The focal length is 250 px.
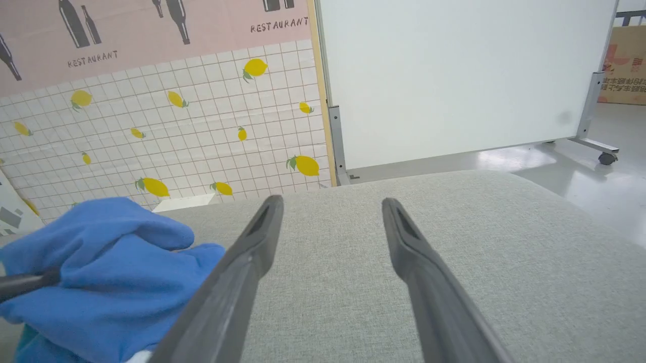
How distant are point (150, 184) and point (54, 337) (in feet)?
3.064

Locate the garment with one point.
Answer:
(111, 272)

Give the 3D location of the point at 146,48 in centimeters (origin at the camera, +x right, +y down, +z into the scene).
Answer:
(-54.2, -40.6, 74.2)

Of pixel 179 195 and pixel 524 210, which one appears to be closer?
pixel 524 210

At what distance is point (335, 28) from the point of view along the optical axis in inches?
35.60

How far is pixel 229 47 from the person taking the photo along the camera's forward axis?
755 millimetres

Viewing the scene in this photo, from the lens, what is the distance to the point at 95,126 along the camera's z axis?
2.753 ft

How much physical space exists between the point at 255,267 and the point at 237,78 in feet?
2.759

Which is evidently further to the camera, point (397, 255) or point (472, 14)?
point (472, 14)

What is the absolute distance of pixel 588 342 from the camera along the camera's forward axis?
174 millimetres

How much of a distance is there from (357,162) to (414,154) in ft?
0.870

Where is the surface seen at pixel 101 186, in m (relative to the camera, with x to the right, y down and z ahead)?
(-0.870, 0.027, 0.946)

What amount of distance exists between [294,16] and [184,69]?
384 mm

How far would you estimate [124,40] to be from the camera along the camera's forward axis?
728 mm

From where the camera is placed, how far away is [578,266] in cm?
22.6

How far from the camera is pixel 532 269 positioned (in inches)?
8.98

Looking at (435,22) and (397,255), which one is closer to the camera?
(397,255)

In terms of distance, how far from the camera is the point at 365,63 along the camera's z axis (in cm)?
96.3
